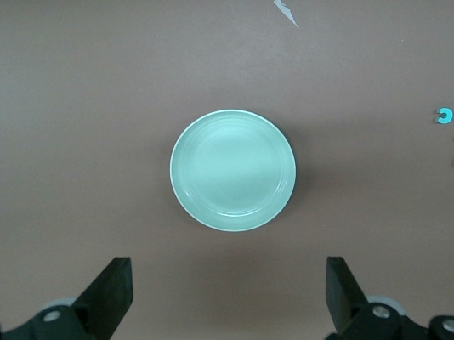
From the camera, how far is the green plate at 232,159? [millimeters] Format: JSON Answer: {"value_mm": 533}
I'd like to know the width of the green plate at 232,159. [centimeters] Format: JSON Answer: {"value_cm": 19.8}
